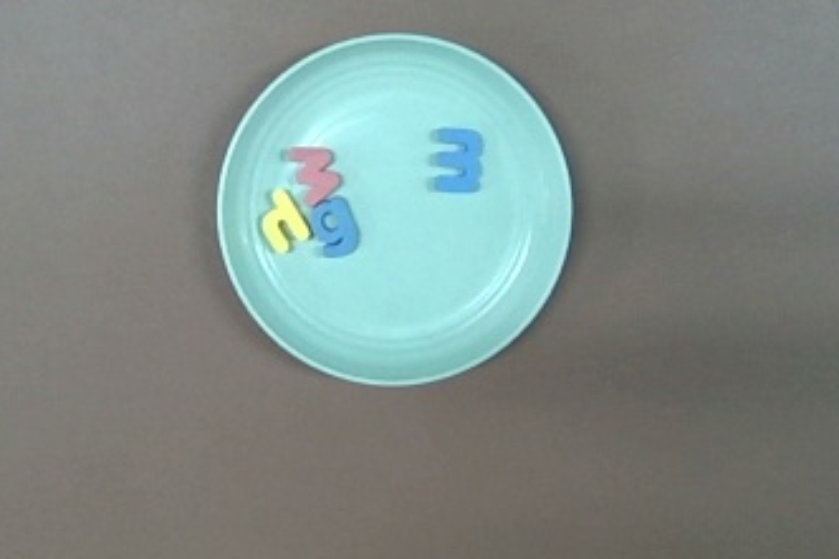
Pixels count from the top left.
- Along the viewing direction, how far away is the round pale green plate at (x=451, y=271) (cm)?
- I'd estimate 57.8 cm.
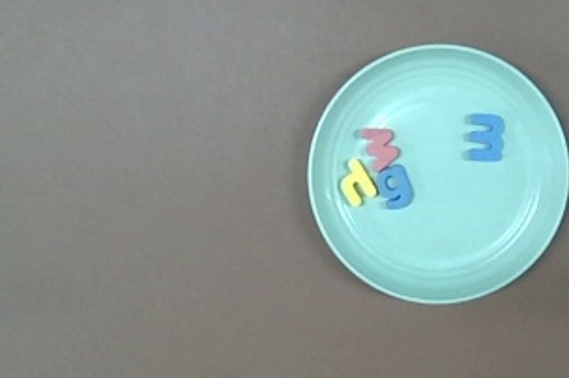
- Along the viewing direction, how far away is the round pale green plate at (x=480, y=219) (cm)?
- I'd estimate 58.0 cm.
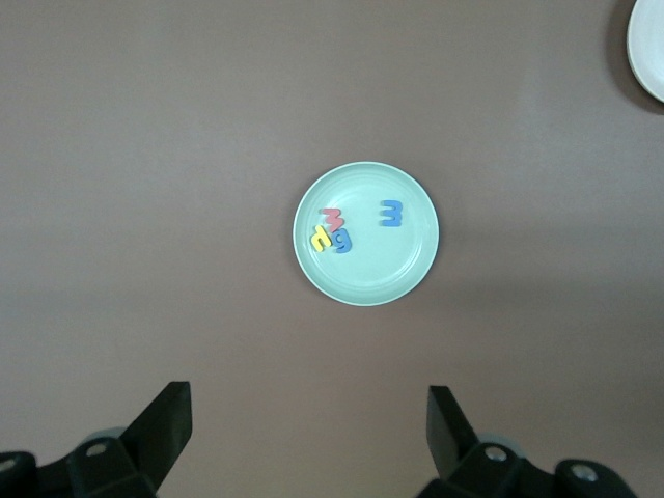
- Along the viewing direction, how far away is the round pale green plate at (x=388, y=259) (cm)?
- I'd estimate 57.8 cm.
